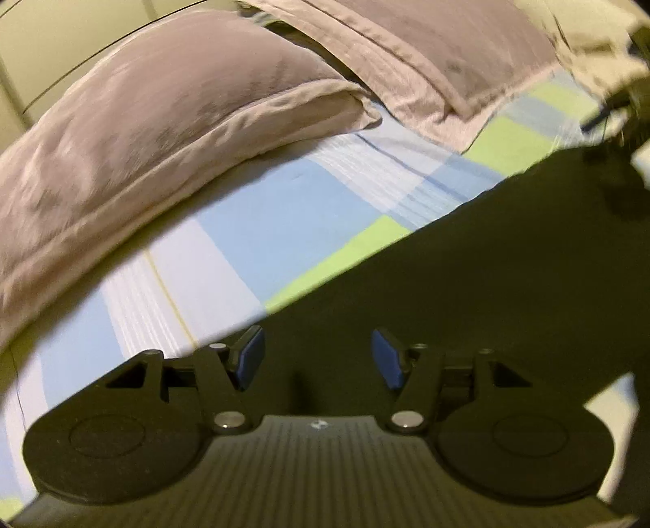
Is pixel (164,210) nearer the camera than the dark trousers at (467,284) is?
nope
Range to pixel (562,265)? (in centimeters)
~19.7 centimeters
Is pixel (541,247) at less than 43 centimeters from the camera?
yep
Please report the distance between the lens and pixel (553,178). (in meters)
~0.258 meters
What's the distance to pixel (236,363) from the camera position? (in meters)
~0.094 meters
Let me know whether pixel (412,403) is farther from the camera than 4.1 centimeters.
yep
